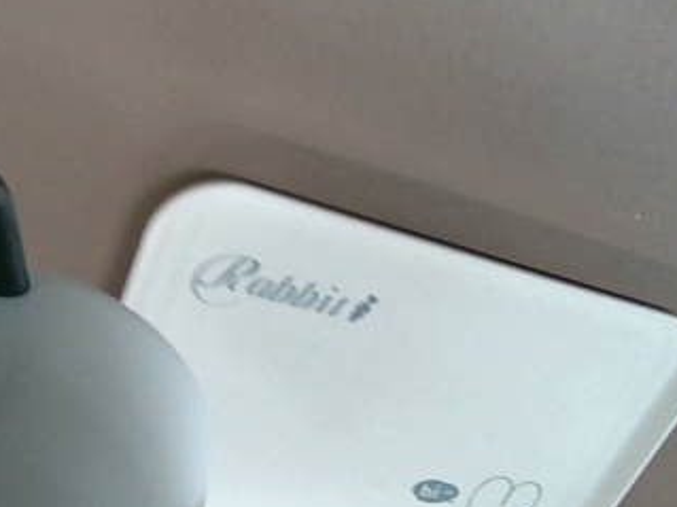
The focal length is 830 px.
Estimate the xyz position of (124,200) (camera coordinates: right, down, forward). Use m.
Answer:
(-0.090, -0.022, 0.340)

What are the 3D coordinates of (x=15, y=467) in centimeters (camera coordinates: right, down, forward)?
(-4.3, 2.9, 10.5)

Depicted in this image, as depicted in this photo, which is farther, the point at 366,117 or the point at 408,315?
the point at 408,315

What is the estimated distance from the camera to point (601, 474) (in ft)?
1.578

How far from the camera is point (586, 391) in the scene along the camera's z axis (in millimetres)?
450

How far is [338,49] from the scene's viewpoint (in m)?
0.337

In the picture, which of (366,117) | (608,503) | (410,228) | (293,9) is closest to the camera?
(293,9)

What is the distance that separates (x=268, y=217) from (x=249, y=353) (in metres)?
0.069

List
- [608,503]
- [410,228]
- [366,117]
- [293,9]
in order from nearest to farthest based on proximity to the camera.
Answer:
1. [293,9]
2. [366,117]
3. [410,228]
4. [608,503]

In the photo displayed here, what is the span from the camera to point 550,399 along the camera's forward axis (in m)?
0.447

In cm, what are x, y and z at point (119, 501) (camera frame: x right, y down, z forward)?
(-3.3, 3.7, 11.9)

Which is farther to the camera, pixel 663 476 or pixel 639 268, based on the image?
pixel 663 476

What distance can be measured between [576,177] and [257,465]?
207 mm

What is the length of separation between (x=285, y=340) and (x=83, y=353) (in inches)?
9.98

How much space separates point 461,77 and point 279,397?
6.68 inches

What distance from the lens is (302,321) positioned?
1.257 feet

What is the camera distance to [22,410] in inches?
4.49

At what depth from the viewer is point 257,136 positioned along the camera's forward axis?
1.126ft

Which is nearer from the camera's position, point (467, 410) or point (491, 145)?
point (491, 145)

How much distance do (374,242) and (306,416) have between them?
3.86 inches

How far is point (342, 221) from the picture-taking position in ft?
1.199

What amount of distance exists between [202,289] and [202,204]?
0.135ft

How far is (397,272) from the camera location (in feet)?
1.264
